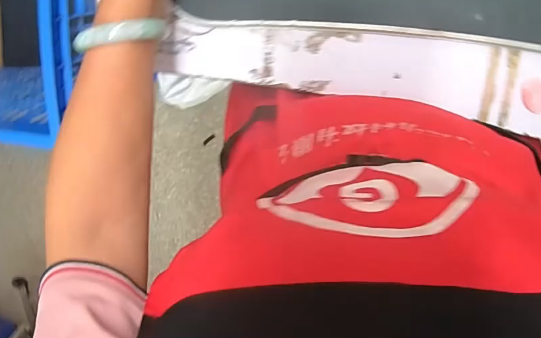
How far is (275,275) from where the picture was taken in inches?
7.56

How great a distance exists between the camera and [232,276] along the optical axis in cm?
19.8

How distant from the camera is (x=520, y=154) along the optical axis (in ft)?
1.078

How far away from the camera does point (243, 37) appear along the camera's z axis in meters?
0.370

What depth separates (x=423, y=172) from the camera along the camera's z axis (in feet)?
0.781

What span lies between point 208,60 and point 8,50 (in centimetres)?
107.5

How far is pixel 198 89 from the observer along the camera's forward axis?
0.920m

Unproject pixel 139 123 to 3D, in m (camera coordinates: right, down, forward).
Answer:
(-0.096, -0.033, 0.292)

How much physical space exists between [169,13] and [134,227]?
0.206m

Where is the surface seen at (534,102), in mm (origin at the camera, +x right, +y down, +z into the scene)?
(256, -64, 339)

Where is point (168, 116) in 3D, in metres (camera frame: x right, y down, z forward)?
(-0.303, -0.155, 1.199)

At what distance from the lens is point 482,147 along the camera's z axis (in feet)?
0.989

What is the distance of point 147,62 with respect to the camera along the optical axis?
0.971ft

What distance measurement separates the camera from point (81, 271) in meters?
0.236
